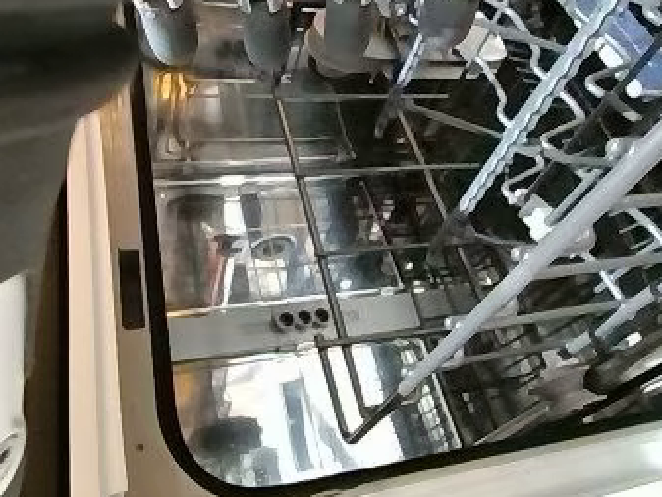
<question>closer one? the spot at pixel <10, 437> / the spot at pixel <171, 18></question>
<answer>spot at pixel <10, 437></answer>
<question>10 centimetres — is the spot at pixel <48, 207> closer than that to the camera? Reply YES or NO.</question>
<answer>YES.</answer>
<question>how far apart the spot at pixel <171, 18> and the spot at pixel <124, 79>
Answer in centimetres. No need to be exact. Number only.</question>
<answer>11</answer>
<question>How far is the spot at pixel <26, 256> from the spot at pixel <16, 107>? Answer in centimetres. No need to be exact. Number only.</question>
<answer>2</answer>
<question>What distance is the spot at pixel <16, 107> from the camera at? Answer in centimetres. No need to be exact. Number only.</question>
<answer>5</answer>
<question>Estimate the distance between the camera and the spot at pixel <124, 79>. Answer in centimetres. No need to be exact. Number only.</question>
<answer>6</answer>
